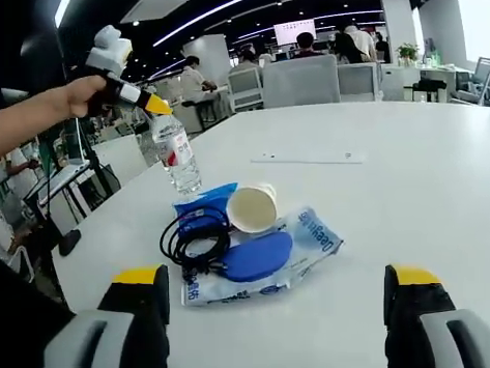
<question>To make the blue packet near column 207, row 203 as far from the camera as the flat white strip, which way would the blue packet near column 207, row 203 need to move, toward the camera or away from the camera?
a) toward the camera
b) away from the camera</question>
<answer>b)</answer>
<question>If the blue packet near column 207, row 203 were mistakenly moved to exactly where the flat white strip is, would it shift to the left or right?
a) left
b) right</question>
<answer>b)</answer>
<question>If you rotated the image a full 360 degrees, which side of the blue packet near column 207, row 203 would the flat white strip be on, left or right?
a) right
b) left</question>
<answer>a)</answer>
